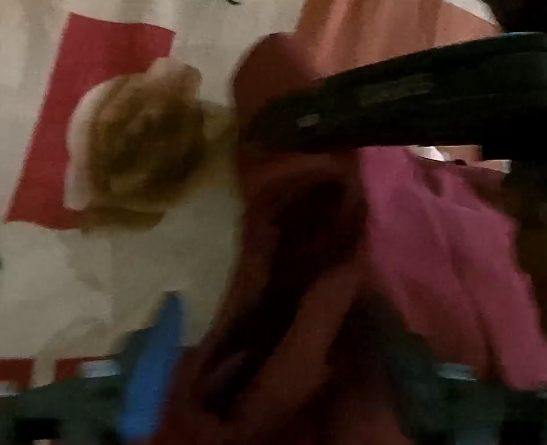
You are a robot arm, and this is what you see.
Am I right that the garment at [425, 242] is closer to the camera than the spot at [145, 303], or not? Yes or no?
no
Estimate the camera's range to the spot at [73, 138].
20.8 centimeters
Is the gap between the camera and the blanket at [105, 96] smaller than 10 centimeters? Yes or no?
no
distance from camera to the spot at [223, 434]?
13.1 centimeters
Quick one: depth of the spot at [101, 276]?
17.7 centimeters
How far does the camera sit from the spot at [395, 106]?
8.9 centimeters
